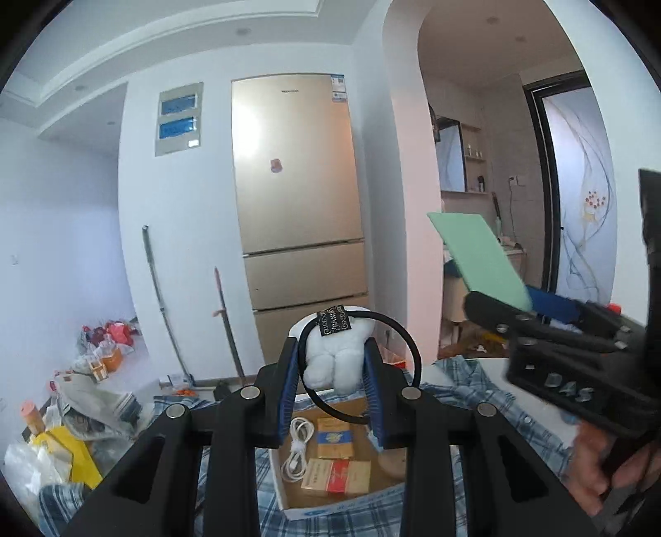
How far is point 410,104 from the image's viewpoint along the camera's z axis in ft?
3.53

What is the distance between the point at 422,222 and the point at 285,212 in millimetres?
695

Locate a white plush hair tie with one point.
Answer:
[337,355]

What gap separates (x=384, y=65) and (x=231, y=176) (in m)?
1.11

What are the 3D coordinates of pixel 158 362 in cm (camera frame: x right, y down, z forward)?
(-126.4, 61.3, 148.0)

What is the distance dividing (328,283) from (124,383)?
2.01m

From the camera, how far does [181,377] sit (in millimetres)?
1540

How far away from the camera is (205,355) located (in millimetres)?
1560

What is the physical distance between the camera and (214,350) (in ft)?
5.14

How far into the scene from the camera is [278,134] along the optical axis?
0.92 metres

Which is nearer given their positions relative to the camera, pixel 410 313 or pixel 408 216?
pixel 408 216

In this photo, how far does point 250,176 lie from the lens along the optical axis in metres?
0.94

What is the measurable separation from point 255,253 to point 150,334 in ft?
3.79

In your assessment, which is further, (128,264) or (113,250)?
(113,250)

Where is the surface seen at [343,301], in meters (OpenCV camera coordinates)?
(0.056, 0.101, 1.135)

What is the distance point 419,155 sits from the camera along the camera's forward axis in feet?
3.78

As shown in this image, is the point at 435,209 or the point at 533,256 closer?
the point at 435,209

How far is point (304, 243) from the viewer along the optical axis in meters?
1.04
